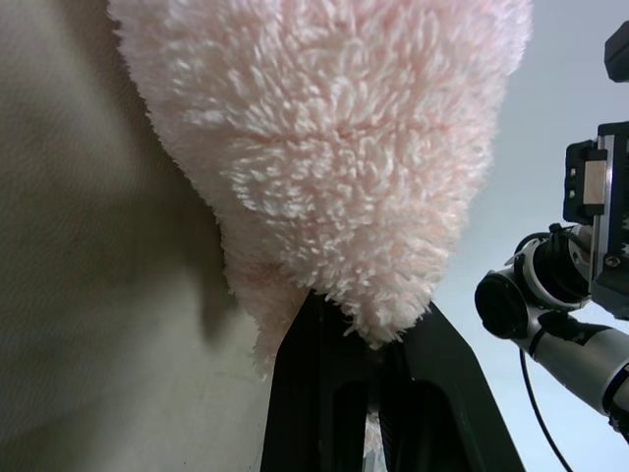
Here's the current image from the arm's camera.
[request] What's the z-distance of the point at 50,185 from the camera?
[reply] around 6.9 cm
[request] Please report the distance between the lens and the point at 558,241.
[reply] around 29.2 cm
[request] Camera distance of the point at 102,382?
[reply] around 8.6 cm
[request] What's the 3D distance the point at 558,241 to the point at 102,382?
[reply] around 31.2 cm
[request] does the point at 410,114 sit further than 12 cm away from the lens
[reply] nope
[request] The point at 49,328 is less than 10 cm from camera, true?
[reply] yep
